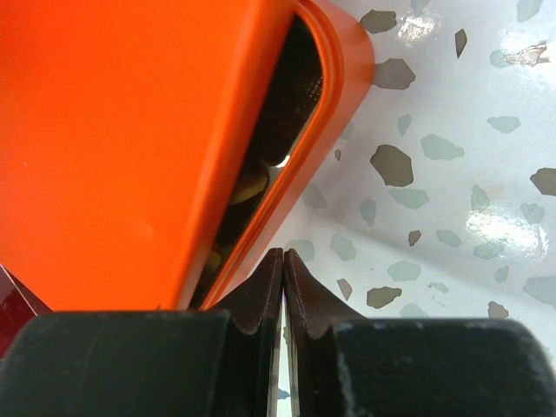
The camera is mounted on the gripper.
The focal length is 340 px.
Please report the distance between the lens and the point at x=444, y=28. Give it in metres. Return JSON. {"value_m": 0.125}
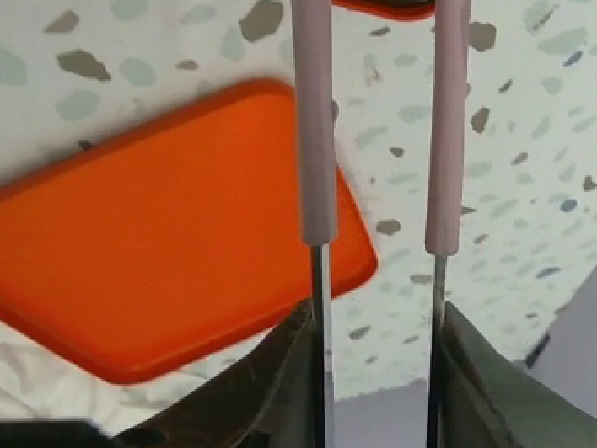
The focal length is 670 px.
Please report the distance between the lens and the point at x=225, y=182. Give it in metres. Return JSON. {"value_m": 0.333}
